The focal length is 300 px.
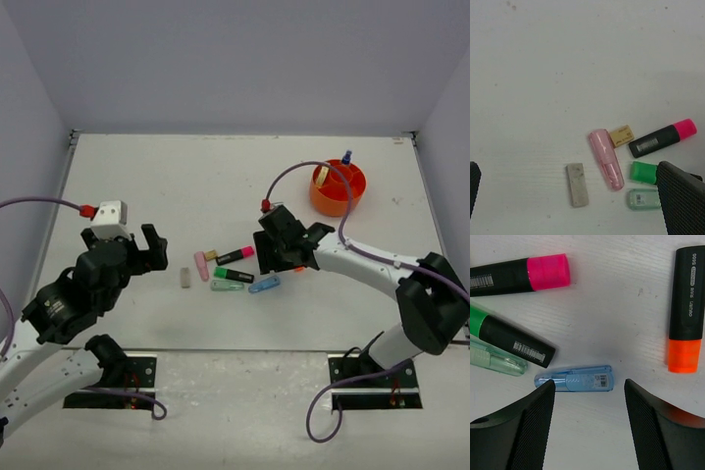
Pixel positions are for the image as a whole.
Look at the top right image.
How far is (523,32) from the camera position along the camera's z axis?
443mm

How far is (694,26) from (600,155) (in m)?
0.300

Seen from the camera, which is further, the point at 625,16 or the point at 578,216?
the point at 625,16

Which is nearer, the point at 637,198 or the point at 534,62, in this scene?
the point at 637,198

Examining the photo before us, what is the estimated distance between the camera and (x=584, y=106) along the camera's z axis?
0.424 m

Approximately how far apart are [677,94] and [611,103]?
112 mm

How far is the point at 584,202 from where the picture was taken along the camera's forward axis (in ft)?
1.212

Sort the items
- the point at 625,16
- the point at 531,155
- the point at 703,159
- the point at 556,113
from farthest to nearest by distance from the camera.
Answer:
the point at 625,16, the point at 703,159, the point at 556,113, the point at 531,155

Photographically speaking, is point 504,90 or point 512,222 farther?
point 504,90

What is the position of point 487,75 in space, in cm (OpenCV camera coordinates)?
(-13.7, -5.8, 40.7)

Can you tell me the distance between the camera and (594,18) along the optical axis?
482 mm

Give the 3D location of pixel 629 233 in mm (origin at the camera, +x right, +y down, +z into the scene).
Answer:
(55, 150, 377)

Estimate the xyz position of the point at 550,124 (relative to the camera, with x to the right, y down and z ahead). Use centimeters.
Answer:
(-5.0, 1.0, 40.3)

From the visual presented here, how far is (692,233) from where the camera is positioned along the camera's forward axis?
104mm

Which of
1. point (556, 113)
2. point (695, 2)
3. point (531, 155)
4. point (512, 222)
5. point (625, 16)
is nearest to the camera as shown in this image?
point (512, 222)

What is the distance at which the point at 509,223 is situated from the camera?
1.140ft

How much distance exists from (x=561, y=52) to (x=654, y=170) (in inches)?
8.64

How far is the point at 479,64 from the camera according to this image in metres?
0.409

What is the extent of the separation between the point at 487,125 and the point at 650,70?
259 millimetres

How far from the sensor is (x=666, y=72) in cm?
47.9

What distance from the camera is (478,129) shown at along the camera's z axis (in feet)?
1.240

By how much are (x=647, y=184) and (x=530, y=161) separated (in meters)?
0.163

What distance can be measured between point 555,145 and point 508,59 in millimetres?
142
